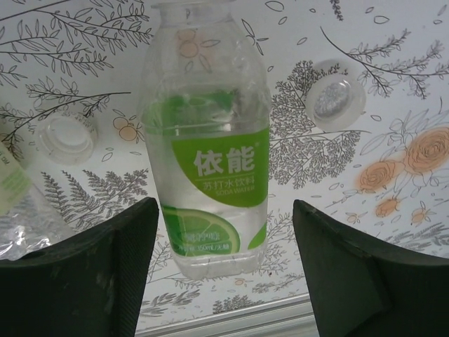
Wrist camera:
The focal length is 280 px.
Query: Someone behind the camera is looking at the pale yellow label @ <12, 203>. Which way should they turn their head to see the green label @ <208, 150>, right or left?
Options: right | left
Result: right
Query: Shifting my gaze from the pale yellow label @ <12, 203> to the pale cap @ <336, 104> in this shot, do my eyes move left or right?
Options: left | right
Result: right
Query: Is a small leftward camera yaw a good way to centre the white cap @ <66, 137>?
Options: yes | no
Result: yes
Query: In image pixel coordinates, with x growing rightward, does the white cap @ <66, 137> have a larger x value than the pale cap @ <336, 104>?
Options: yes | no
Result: no
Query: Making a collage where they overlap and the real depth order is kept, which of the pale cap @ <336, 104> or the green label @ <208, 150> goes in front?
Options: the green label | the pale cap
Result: the green label
